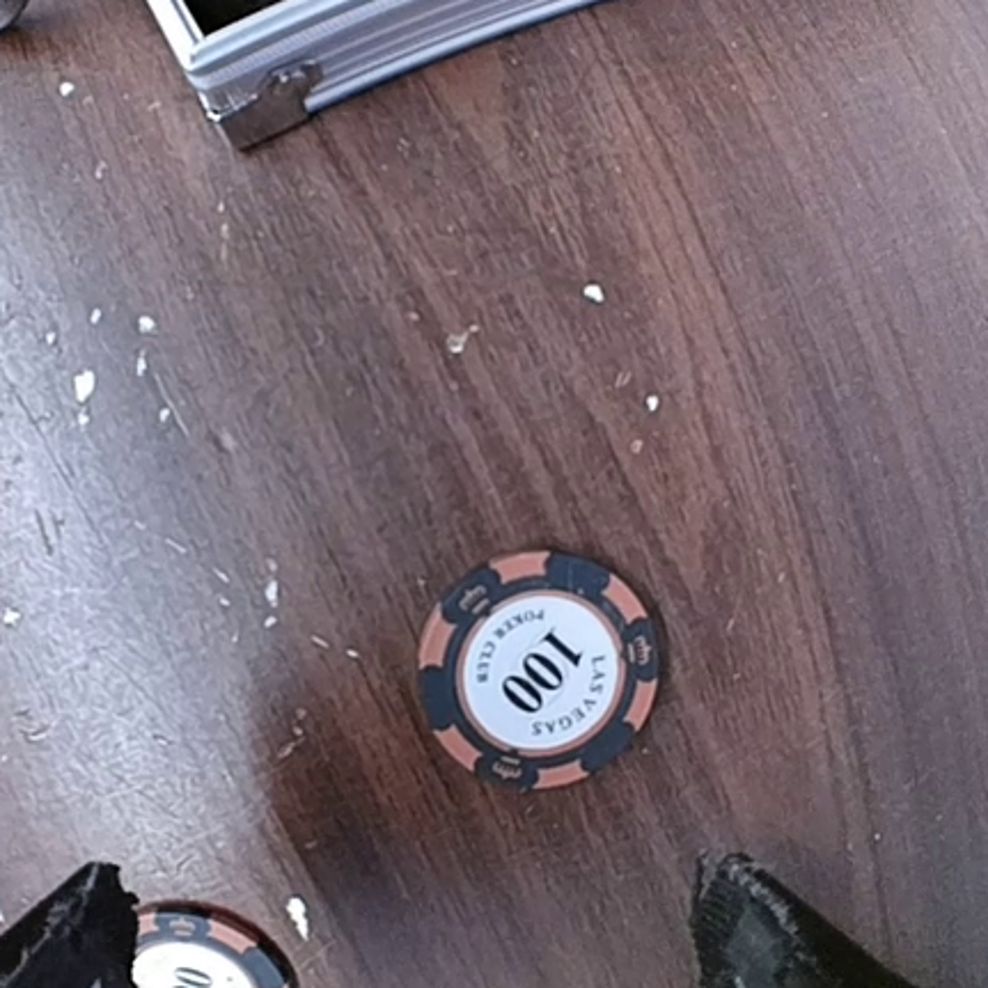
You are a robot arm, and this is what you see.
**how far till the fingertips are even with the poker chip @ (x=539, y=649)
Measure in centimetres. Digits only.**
4.0

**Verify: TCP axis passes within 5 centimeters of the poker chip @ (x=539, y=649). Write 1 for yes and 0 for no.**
1

